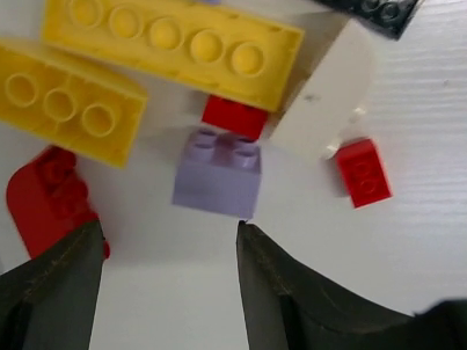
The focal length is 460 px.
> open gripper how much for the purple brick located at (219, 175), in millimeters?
30
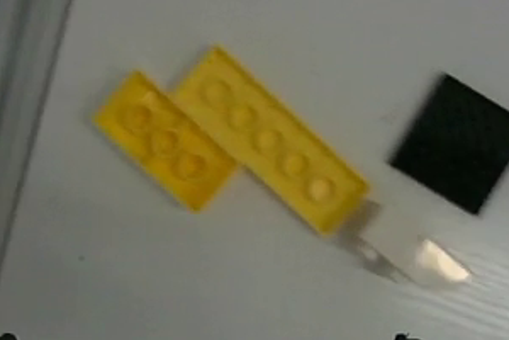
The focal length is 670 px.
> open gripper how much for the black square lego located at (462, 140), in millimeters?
47
